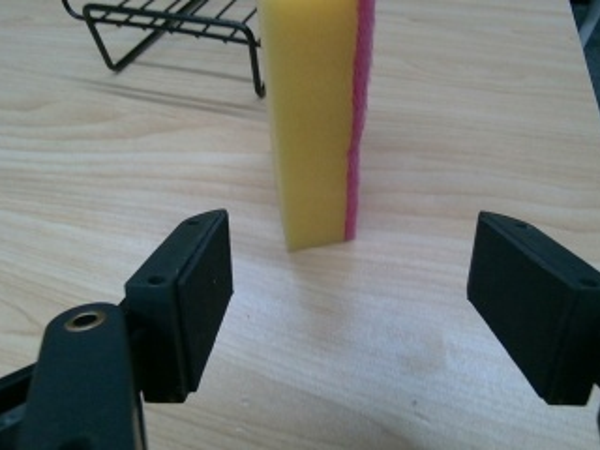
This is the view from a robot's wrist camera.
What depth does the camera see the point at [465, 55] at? 27.4 cm
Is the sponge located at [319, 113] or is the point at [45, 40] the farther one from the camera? the point at [45, 40]
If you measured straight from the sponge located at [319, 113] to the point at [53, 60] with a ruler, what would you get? 26.1 cm
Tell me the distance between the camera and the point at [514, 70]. 25.9 cm
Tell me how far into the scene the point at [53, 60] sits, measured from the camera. 29.5 cm
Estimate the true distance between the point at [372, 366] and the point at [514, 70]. 22.1 cm
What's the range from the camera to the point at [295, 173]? 14.3 cm
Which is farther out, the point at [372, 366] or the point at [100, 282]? the point at [100, 282]
